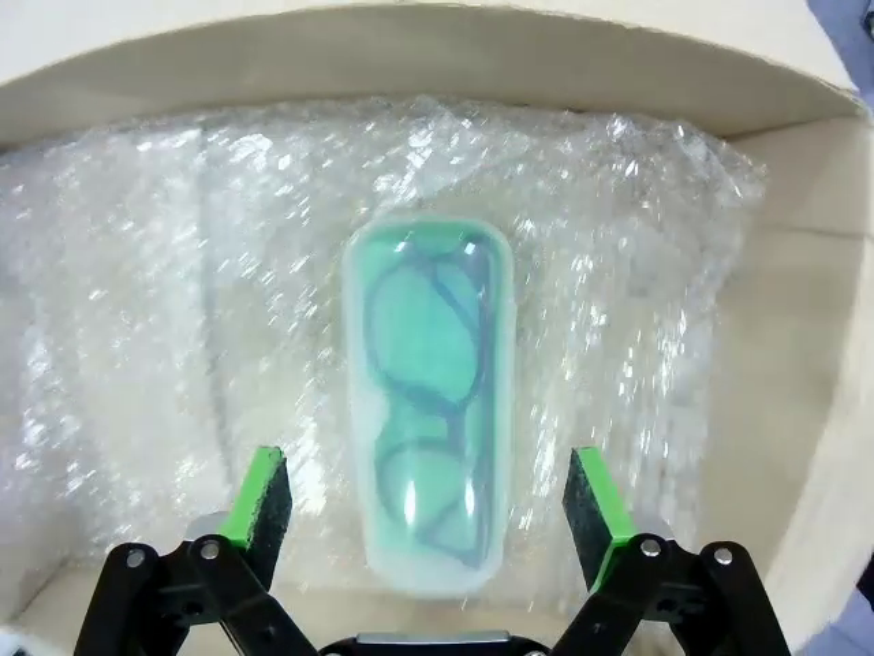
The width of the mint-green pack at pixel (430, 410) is 6.5 centimetres.
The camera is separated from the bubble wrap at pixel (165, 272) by 19.5 centimetres.
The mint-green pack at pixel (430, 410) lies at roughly 19.1 centimetres from the camera.
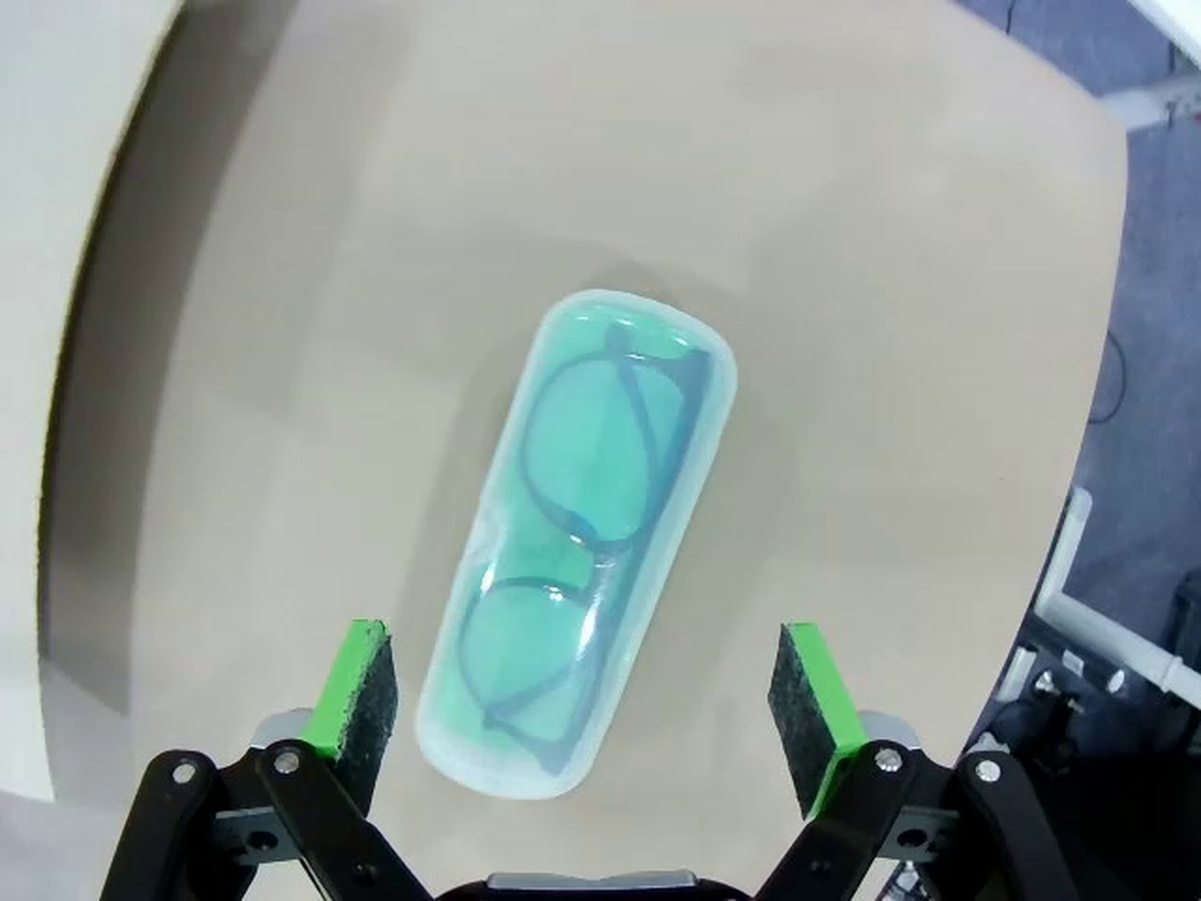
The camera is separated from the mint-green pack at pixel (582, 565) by 21.3 centimetres.
